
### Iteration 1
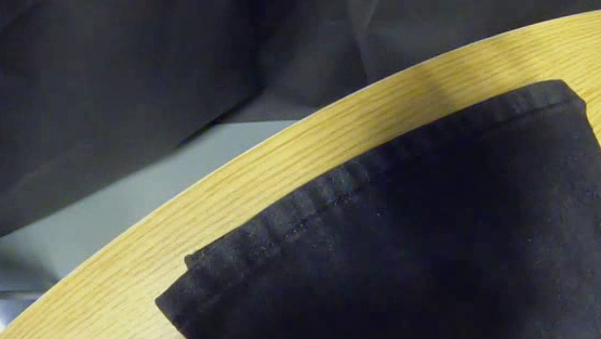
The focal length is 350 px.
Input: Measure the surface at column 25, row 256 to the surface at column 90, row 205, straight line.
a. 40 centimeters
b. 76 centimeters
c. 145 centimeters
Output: a

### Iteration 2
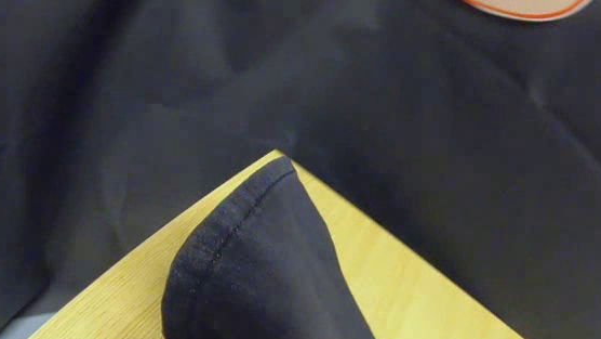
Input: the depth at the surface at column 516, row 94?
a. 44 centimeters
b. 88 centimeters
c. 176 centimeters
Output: a
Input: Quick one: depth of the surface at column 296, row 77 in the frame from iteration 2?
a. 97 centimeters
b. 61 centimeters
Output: b

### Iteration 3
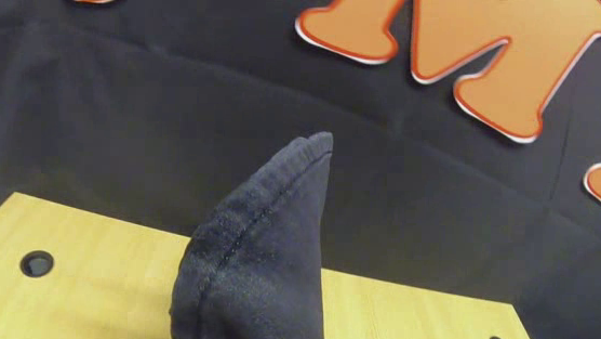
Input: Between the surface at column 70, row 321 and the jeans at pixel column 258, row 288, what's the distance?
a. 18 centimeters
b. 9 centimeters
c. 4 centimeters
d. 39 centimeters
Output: d
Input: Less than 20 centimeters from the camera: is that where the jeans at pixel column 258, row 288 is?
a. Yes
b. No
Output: a
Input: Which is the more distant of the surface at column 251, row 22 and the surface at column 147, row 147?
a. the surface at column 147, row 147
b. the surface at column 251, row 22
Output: a
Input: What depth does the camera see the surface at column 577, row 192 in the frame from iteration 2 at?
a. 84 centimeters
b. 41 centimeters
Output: b

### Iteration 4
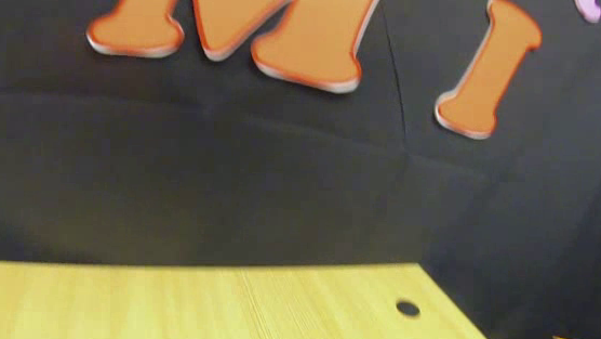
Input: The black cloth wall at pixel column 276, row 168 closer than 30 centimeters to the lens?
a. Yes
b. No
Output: b
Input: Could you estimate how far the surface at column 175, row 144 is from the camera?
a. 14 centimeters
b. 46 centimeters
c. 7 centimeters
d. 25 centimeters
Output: b
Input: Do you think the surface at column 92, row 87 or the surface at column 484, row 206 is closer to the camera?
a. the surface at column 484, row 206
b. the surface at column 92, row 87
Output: b
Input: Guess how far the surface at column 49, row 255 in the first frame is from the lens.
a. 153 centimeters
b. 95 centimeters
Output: b
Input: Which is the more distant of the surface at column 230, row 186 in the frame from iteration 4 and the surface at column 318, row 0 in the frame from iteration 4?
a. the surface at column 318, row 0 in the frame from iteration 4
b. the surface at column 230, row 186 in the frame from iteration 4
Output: b
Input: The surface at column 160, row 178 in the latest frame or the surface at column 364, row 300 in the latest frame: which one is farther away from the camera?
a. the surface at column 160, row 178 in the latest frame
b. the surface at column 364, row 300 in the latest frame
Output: b
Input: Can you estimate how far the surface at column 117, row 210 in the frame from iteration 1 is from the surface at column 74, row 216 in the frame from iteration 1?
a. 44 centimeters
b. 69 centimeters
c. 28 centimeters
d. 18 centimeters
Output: d
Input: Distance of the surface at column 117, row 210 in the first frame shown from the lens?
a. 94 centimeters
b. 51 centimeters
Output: a
